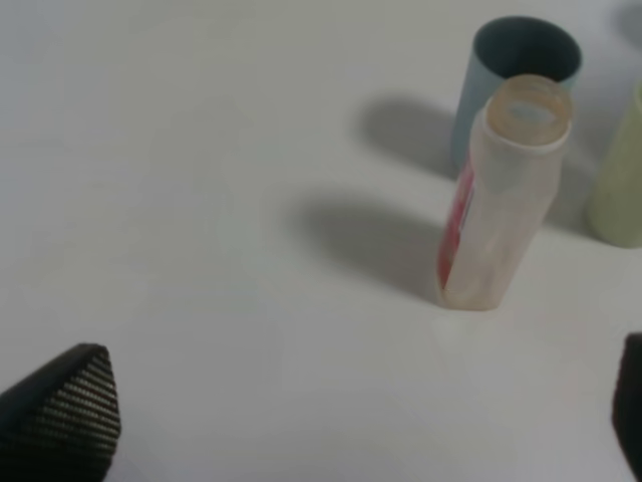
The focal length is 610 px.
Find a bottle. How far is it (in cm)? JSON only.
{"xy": [509, 178], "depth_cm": 30.9}
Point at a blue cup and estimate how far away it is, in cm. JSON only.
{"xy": [512, 45], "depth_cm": 40.9}
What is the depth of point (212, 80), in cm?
51.2
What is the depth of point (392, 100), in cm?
50.7
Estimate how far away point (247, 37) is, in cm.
54.9
